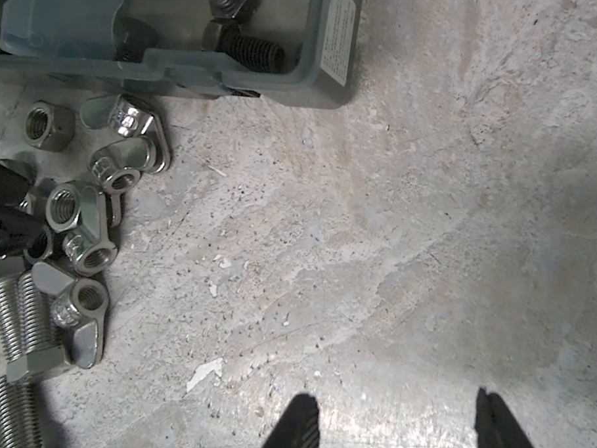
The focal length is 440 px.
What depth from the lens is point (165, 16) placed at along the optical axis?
25.1 centimetres

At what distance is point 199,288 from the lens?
23.2 cm

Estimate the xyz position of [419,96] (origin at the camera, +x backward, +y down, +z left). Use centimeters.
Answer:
(-18.3, -5.2, -5.3)

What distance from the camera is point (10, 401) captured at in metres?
0.264

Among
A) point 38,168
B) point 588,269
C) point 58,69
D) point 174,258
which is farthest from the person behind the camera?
point 38,168

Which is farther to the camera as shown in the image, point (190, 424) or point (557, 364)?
point (190, 424)

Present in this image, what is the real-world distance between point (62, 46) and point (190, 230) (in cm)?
10.3

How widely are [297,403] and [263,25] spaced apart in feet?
0.587

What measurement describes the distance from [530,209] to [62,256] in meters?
0.236

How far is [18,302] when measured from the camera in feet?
0.885

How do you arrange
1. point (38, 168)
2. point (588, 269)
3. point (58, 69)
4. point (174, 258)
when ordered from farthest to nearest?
point (38, 168) > point (174, 258) > point (58, 69) > point (588, 269)

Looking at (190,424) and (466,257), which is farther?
(190,424)

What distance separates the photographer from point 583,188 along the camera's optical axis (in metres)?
0.151

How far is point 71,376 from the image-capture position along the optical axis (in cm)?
26.8

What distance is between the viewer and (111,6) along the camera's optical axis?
25.4cm

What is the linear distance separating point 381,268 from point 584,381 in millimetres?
85

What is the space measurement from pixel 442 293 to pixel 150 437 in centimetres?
15.4

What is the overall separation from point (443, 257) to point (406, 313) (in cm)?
2.7

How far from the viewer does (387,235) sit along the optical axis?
18.8 cm

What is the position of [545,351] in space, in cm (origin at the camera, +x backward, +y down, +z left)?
(-15.7, 4.5, -9.2)

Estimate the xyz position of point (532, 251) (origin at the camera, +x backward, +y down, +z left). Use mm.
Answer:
(-159, 10, -90)

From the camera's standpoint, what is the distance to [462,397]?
0.561 feet

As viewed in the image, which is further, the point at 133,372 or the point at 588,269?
the point at 133,372
